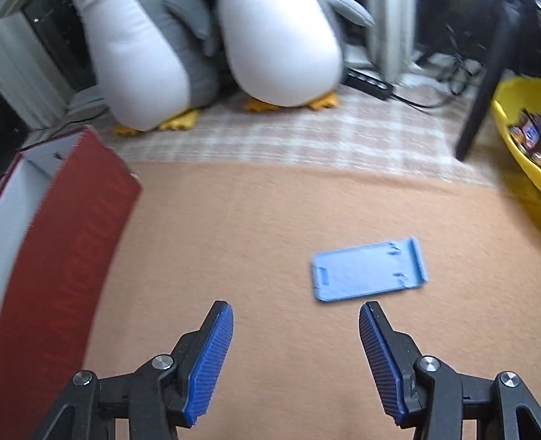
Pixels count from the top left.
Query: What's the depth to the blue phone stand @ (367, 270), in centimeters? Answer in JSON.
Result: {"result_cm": 19.0}
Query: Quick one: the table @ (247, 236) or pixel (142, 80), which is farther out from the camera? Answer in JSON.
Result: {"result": "pixel (142, 80)"}
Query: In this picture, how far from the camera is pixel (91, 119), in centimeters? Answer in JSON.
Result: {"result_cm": 45.1}
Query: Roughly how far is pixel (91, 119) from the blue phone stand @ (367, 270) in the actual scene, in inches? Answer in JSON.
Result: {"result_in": 21.3}
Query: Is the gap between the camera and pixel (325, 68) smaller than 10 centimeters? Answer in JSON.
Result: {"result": false}
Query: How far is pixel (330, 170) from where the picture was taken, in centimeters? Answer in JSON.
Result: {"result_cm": 24.7}
